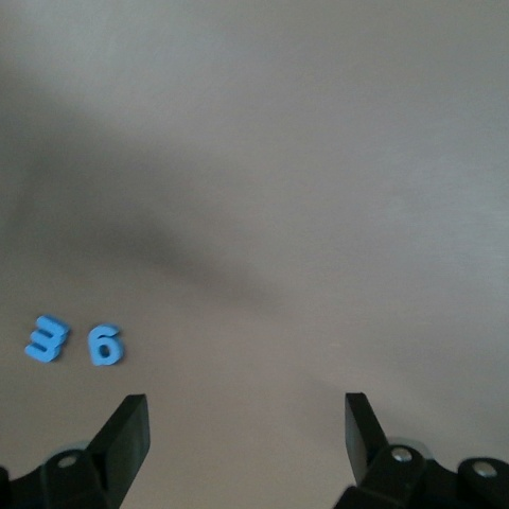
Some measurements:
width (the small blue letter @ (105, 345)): 2.6 centimeters
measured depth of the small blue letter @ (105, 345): 33.2 centimeters
